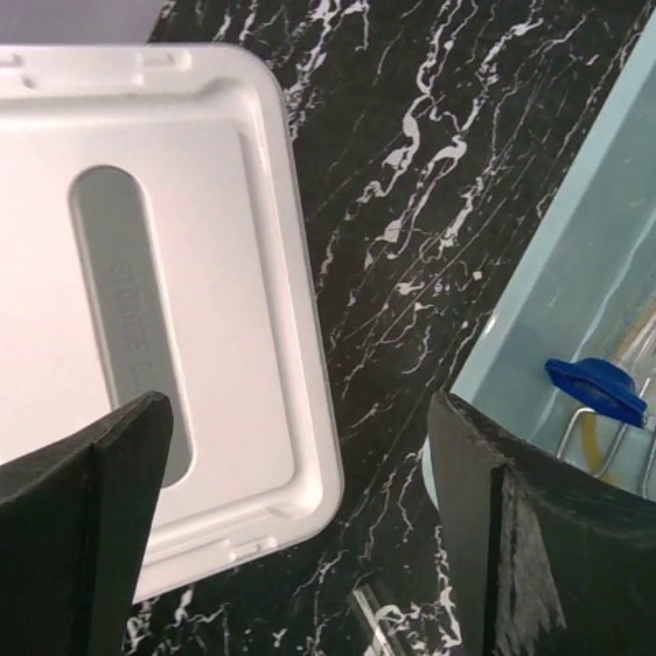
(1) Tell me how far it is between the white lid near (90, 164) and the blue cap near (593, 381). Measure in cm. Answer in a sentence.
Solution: Measured in 3D, the distance from the white lid near (90, 164) to the blue cap near (593, 381) is 27.0 centimeters.
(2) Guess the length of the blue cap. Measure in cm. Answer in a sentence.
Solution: The actual length of the blue cap is close to 4.5 centimeters.
